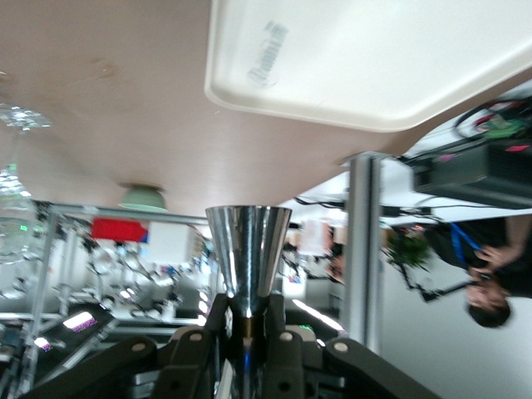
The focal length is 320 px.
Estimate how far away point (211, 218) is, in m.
0.143
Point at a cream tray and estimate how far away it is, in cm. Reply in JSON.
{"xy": [374, 66], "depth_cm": 26.1}
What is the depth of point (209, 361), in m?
0.106
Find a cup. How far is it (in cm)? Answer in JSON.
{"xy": [248, 240], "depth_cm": 13.6}
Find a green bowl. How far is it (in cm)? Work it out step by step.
Pixel: (144, 198)
Edges: (124, 196), (163, 200)
Apparent size = √((163 - 124)² + (200 - 196)²) = 39 px
Actual size ≈ 10.8 cm
Distance from the camera = focal length · actual size / apparent size = 320 · 10.8 / 39 = 88.6 cm
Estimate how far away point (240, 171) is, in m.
0.653
